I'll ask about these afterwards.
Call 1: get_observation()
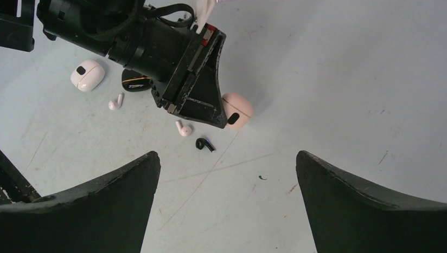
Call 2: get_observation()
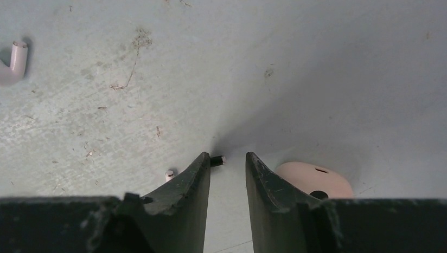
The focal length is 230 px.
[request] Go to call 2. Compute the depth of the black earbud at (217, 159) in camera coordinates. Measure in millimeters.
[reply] Maybe 155 mm.
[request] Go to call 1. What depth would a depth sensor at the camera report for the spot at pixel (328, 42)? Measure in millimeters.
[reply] It's roughly 385 mm from the lens.
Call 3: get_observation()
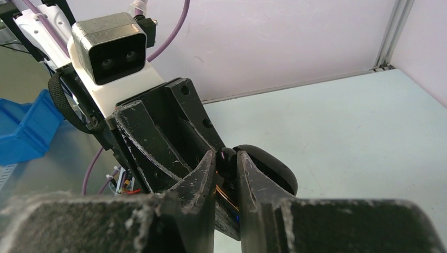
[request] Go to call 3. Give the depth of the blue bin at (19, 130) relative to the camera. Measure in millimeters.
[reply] It's 625 mm away.
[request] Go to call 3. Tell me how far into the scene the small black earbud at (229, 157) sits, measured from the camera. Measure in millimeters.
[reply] 152 mm or so.
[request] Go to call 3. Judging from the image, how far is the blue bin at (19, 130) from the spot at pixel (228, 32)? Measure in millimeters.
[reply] About 628 mm apart.
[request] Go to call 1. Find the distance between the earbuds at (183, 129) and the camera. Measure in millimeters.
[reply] I'd say 366 mm.
